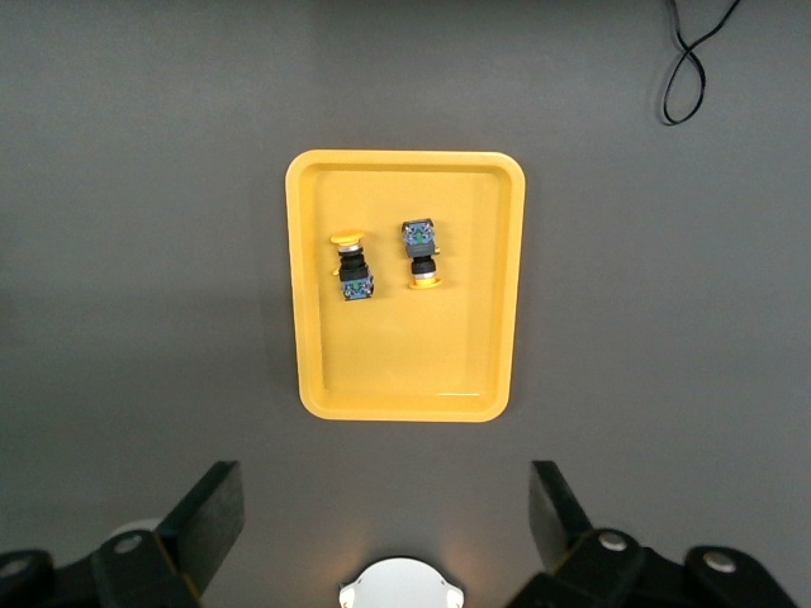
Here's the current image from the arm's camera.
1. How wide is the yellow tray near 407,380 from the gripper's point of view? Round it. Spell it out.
Twenty-seven centimetres
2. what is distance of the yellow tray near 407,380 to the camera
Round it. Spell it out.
Sixty-five centimetres
